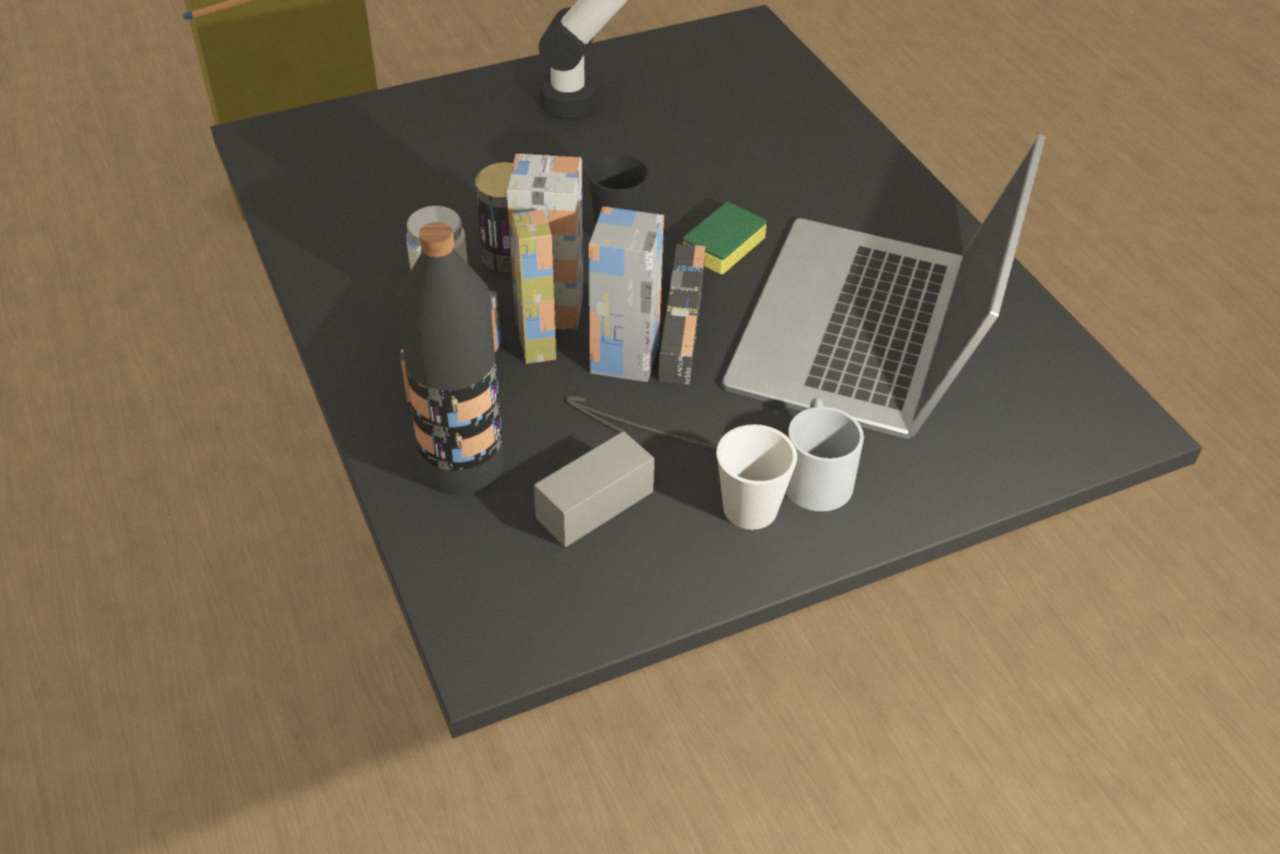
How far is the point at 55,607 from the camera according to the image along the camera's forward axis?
2.25 meters

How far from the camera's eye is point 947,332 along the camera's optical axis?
59.49 inches

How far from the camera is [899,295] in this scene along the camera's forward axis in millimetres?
1621

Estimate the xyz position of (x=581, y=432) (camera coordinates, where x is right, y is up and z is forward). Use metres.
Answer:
(-0.064, -0.006, 1.473)

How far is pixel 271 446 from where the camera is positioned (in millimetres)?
2512

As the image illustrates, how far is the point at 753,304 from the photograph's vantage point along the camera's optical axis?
162.3 cm

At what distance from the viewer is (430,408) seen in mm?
1318

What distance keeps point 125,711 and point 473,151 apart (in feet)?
3.43

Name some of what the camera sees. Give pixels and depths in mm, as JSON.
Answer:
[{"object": "bottle", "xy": [450, 367], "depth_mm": 1274}, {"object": "mug", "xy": [825, 441], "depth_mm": 1430}]

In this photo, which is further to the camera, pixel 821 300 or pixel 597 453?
pixel 821 300

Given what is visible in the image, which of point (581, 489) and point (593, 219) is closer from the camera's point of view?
point (581, 489)

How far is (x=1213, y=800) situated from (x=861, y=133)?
113.7 cm

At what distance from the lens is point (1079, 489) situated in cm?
143.0

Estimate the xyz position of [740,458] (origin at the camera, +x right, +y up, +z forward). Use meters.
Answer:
(0.103, -0.032, 1.389)

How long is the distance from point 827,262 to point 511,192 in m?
0.43

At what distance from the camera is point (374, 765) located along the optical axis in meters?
2.06

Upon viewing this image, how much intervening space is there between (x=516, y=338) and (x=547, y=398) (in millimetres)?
105

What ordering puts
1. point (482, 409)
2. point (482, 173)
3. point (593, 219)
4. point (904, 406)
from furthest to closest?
point (593, 219)
point (482, 173)
point (904, 406)
point (482, 409)
